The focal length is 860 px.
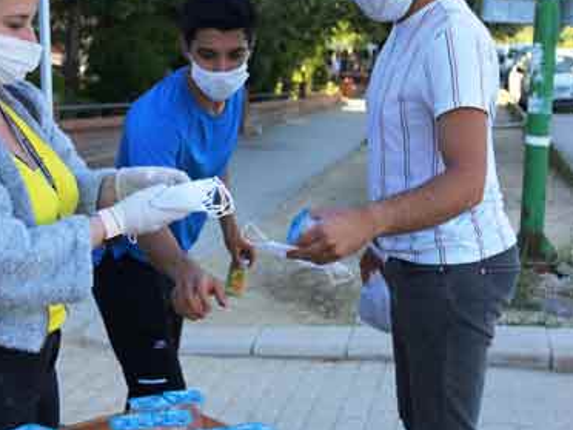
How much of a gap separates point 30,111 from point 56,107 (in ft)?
34.8

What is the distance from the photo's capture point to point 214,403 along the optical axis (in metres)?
4.74

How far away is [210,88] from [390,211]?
0.93m

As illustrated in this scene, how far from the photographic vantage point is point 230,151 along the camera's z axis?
3024 mm

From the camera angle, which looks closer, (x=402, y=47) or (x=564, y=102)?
(x=402, y=47)

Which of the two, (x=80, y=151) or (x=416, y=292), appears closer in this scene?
(x=416, y=292)

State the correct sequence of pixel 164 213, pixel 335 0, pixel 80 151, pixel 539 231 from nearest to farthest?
1. pixel 164 213
2. pixel 539 231
3. pixel 80 151
4. pixel 335 0

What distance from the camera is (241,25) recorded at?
274 cm

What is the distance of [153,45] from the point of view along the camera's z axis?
52.0ft

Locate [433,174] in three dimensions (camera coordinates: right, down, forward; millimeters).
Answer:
(380, -104, 2255)

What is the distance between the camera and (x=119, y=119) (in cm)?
1419

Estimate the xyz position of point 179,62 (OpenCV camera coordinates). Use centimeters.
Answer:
(-216, -308, 1731)

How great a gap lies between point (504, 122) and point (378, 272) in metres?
20.4

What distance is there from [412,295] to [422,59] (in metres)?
0.62

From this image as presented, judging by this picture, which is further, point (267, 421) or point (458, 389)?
point (267, 421)

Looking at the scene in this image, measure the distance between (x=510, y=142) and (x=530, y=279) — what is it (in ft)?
38.1

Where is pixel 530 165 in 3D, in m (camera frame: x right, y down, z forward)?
(1.98, -0.40, 7.11)

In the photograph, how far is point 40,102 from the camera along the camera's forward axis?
7.45ft

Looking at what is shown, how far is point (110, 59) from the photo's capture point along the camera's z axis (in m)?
15.7

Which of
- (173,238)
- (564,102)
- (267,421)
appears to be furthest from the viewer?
(564,102)

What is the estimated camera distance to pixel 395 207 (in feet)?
6.76

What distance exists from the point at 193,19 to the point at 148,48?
13.3 meters

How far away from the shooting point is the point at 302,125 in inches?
897
